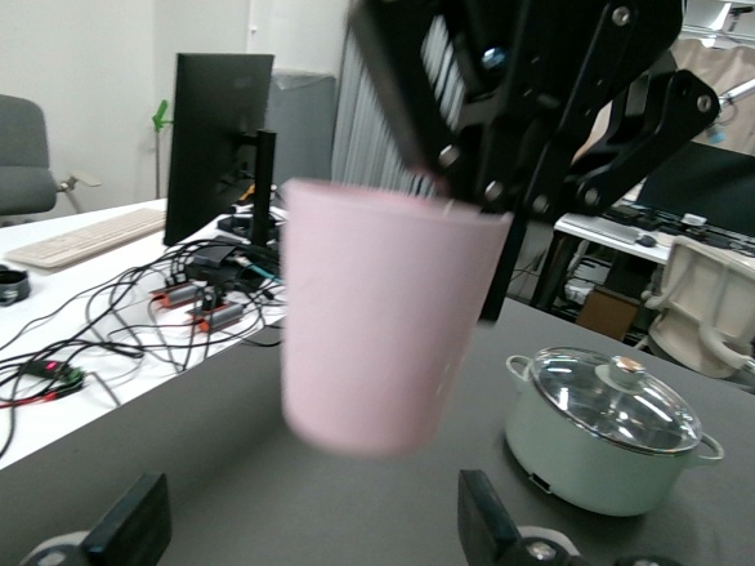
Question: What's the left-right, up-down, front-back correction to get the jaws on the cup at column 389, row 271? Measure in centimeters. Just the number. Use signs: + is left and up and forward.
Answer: -2.4, 7.6, 0.0

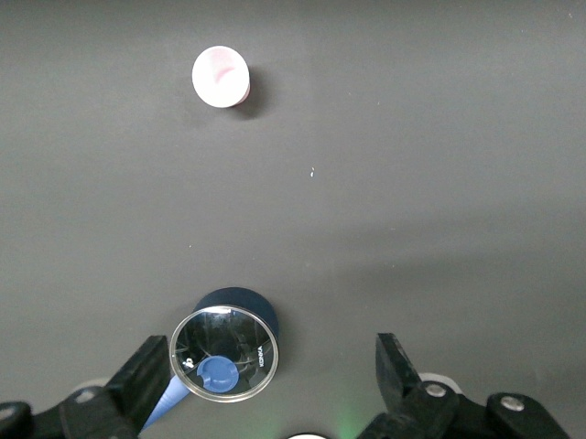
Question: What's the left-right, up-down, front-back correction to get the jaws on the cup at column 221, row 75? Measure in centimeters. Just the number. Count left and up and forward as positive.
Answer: 9.7, 24.2, 36.1

